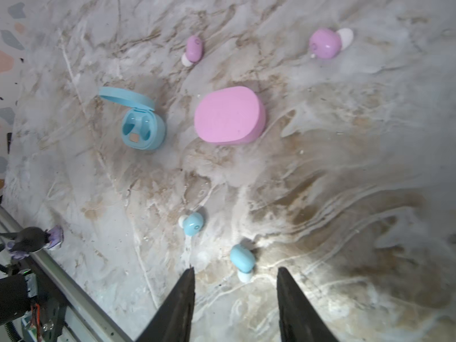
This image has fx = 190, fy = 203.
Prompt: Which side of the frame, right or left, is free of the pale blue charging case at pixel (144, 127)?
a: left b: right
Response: b

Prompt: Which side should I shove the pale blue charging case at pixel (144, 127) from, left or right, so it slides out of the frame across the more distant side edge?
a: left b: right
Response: a

